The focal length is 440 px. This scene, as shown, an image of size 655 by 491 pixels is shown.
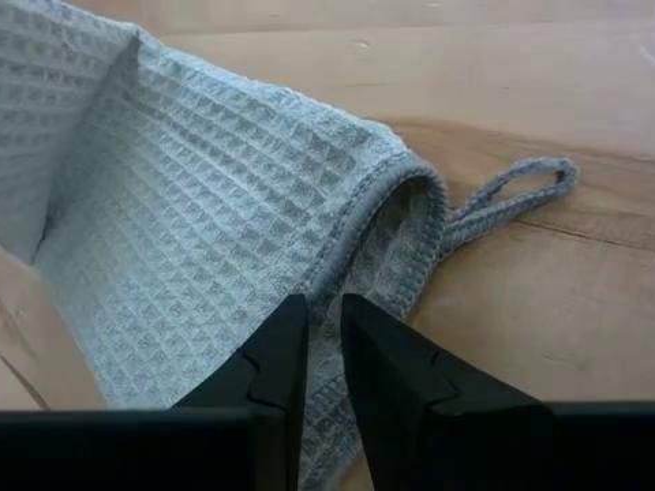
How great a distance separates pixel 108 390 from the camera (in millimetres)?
144

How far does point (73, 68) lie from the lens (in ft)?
0.489

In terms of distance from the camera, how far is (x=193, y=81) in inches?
5.98

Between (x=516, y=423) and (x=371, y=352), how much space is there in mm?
40

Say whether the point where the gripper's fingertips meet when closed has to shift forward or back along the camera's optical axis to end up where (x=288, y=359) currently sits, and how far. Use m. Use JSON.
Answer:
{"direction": "back", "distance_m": 0.038}

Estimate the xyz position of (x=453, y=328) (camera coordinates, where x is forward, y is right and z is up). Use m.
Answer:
(0.105, 0.029, -0.019)

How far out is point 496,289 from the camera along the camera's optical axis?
0.336ft

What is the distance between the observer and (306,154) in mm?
121

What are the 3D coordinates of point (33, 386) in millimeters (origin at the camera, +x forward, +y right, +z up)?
(185, -130, -62)

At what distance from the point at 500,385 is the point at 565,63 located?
81 mm

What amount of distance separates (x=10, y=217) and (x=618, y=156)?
195 mm

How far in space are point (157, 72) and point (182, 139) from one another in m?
0.031

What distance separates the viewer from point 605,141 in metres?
0.099

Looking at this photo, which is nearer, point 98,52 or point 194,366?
point 194,366

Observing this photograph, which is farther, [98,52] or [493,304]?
[98,52]

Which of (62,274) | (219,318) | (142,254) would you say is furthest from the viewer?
(62,274)

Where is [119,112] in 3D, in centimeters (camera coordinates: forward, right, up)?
(16.6, -8.1, 5.2)

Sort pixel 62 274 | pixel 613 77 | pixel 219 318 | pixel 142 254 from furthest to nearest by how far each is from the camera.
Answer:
1. pixel 62 274
2. pixel 142 254
3. pixel 219 318
4. pixel 613 77

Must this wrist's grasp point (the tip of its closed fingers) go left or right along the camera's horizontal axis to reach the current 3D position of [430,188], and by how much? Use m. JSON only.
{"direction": "right", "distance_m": 0.023}

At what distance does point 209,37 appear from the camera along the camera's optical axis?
18.1 cm

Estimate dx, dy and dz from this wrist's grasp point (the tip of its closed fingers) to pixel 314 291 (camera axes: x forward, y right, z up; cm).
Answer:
(0.2, -0.4, 0.7)

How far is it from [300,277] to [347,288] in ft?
0.040

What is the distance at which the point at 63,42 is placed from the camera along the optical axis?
141mm

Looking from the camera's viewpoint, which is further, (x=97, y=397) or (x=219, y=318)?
(x=97, y=397)

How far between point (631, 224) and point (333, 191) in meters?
0.063

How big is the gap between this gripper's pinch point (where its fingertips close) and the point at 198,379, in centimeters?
4.8

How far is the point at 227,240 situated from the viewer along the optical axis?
13.3 centimetres
